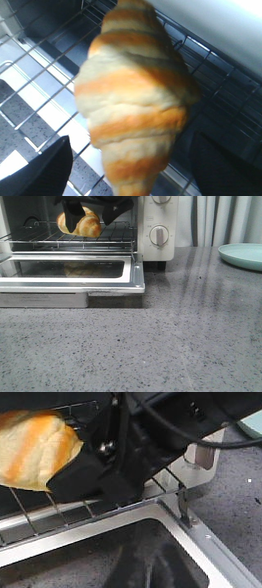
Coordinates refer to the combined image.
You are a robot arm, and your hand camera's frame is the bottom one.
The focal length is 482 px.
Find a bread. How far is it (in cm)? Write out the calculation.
Position in the image: (8, 449)
Edges: (7, 412), (7, 486)
Size in the image = 486 - 412 = 74 px
Actual size ~ 6.0 cm
Distance = focal length * actual size / size in the image = 482 * 6.0 / 74 = 39.1 cm
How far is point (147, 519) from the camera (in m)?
0.43
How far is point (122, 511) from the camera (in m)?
0.43
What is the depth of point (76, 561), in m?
0.42
